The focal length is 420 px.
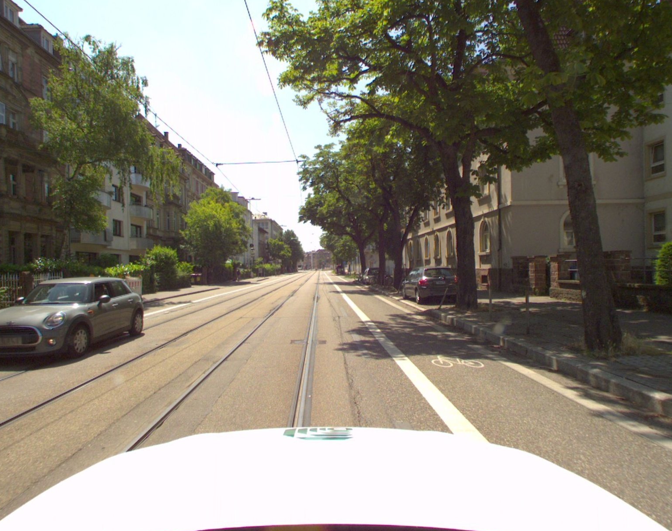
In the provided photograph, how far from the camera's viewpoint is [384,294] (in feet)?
74.5

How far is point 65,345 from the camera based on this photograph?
24.3ft

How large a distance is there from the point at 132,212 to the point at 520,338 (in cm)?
3646

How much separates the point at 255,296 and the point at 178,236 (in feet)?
87.6

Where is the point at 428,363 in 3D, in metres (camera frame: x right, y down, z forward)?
(1.42, 1.53, 6.75)

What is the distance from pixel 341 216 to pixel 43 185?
24912 mm

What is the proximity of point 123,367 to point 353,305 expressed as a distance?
1068 centimetres

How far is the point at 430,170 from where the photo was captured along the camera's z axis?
22669 millimetres

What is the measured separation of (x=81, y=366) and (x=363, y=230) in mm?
39142

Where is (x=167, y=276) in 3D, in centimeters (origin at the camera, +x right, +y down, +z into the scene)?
(-1264, 79, 3086)

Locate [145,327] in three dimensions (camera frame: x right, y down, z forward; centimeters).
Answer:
(-485, 155, 1046)

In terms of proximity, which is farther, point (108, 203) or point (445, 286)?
point (108, 203)

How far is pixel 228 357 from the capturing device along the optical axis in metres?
7.48

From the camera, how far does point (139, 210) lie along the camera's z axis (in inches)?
1473

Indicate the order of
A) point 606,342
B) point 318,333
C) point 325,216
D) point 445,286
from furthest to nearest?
1. point 325,216
2. point 445,286
3. point 318,333
4. point 606,342

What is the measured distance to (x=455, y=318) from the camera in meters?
11.7

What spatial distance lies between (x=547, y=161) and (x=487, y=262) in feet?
18.7

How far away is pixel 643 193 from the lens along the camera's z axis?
19929mm

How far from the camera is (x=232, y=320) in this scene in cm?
1244

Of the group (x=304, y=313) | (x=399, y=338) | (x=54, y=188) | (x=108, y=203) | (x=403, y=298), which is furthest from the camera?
(x=108, y=203)

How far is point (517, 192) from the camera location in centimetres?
1976

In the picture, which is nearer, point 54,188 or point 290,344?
point 290,344

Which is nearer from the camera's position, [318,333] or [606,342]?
[606,342]
